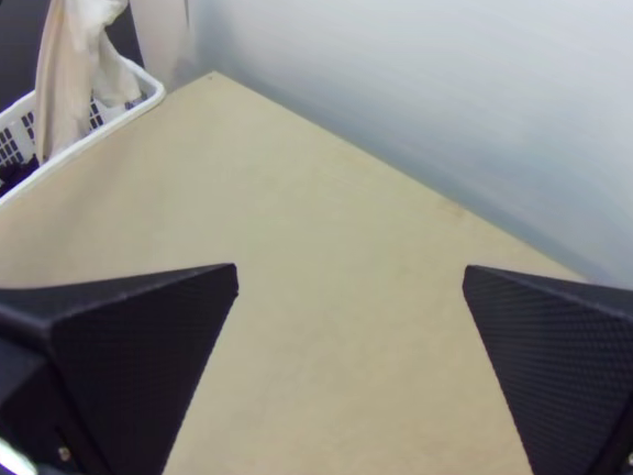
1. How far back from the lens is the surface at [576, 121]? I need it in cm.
about 42.8 centimetres
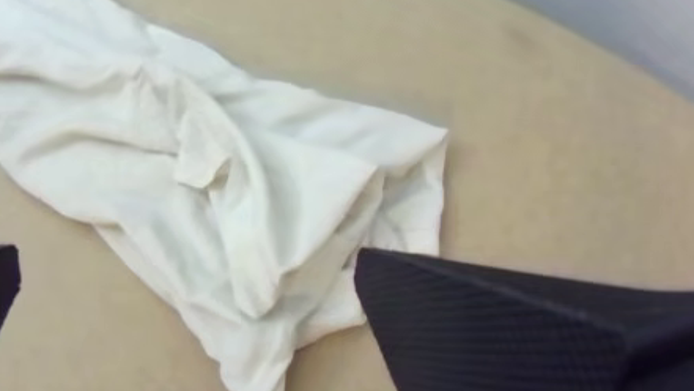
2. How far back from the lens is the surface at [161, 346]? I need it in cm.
about 32.2 centimetres
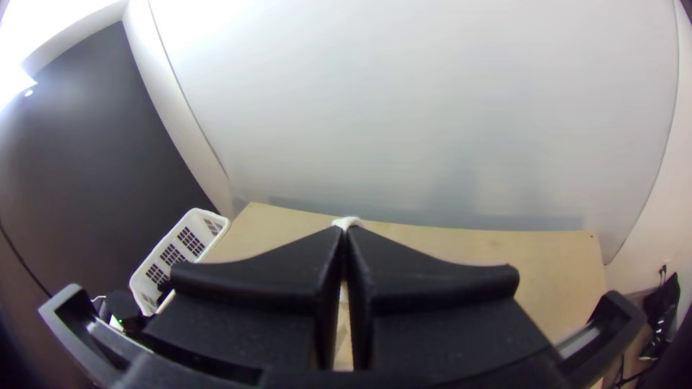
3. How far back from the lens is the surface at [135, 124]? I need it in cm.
about 118.4 centimetres
